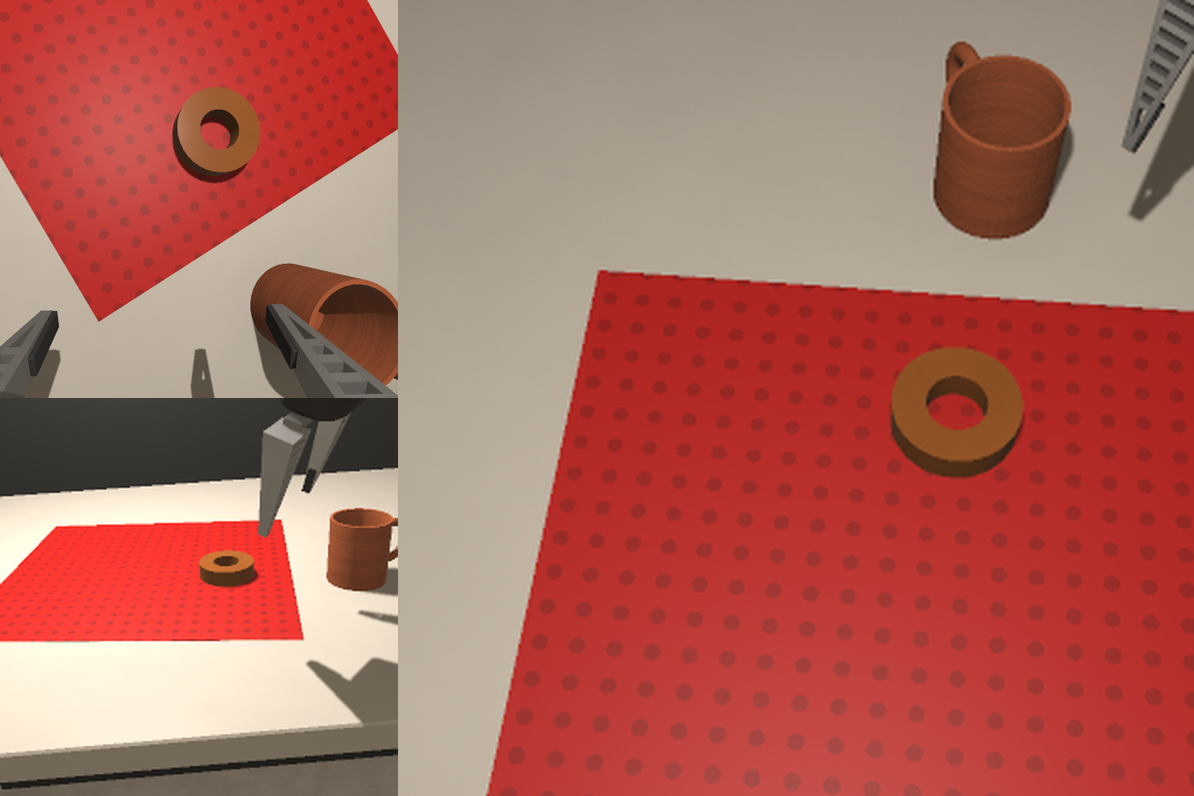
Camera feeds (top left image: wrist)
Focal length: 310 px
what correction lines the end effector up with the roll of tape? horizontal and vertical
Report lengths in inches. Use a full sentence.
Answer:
The planar move that aligns the end effector with the roll of tape is 2.4 inches right and 2.9 inches up.
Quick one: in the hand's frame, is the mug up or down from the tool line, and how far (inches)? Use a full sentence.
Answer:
In the tool frame, the up-or-down offset from the tool line to the mug is 2.9 inches down.
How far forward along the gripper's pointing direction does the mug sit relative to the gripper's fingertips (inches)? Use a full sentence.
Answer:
The forward distance from the fingertips along the approach axis to the mug is 3.9 inches.
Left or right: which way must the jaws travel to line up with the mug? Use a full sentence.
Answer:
To reach the mug, the hand has to go right.
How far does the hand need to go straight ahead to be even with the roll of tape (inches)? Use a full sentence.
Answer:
Only counting the approach direction, the roll of tape is forward of the fingertip plane by 5.7 inches.
